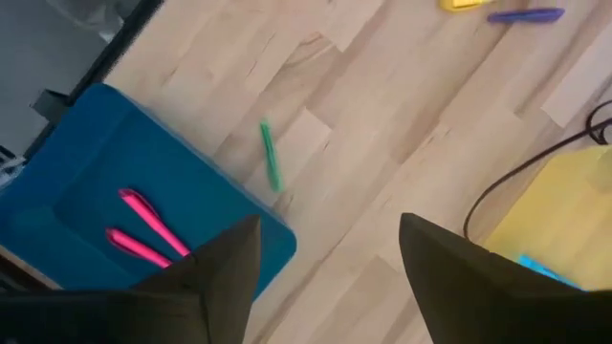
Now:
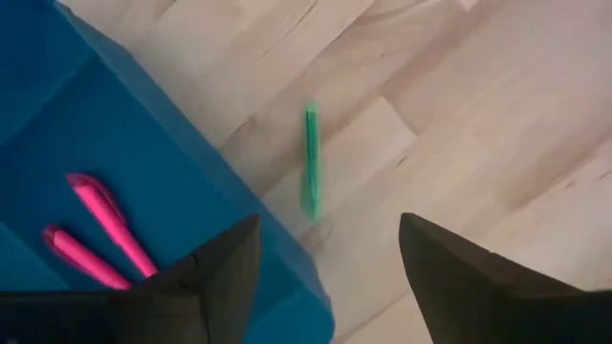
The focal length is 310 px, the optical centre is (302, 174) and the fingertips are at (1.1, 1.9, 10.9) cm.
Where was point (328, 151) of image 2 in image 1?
[279, 148]
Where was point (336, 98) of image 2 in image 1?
[278, 115]
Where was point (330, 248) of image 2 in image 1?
[294, 208]
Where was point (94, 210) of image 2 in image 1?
[138, 211]
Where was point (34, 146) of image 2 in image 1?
[94, 175]
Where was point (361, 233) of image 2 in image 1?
[311, 196]
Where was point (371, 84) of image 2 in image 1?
[297, 103]
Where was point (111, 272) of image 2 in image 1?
[154, 254]
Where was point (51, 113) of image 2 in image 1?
[103, 152]
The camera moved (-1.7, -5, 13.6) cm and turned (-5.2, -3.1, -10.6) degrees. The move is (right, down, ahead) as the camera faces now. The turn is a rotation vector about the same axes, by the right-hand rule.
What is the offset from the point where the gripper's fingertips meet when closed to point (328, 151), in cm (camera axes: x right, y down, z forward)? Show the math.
In image 1: (279, 148)
Lens distortion: small
Corrected for the turn = (279, 148) rotated by (5.2, 3.1, 10.6) degrees = (303, 117)
Disparity in y = 117 - 151 = -34 px
Pixels from centre = 117 - 174 = -57 px
Depth = (focal length * move down - pixels from centre * move ahead) / disparity = (310 * (-5) - (-57) * 13.6) / (-34) = (-1550 - (-775.2)) / (-34) = -774.8 / (-34) = 22.8 cm
Right of the camera = (x - centre x) * depth / focal length = (328 - 302) * 22.8 / 310 = 1.9 cm
Down from the camera = (y - centre y) * depth / focal length = (151 - 174) * 22.8 / 310 = -1.7 cm
Offset = (right, down, depth) - fingertips = (1.9, -1.7, 22.8) - (1.1, 1.9, 10.9) = (0.8, -3.6, 11.9) cm
Between the fingers? no
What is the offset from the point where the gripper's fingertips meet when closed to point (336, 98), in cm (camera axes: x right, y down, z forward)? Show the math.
In image 1: (278, 115)
Lens distortion: small
Corrected for the turn = (278, 115) rotated by (5.2, 3.1, 10.6) degrees = (309, 84)
Disparity in x = 309 - 336 = -27 px
Pixels from centre = 309 - 302 = 7 px
Depth = (focal length * move right - pixels from centre * move ahead) / disparity = (310 * (-1.7) - 7 * 13.6) / (-27) = (-527 - 95.2) / (-27) = -622.2 / (-27) = 23.0 cm
Right of the camera = (x - centre x) * depth / focal length = (336 - 302) * 23.0 / 310 = 2.5 cm
Down from the camera = (y - centre y) * depth / focal length = (98 - 174) * 23.0 / 310 = -5.6 cm
Offset = (right, down, depth) - fingertips = (2.5, -5.6, 23.0) - (1.1, 1.9, 10.9) = (1.4, -7.5, 12.1) cm
Between the fingers? no
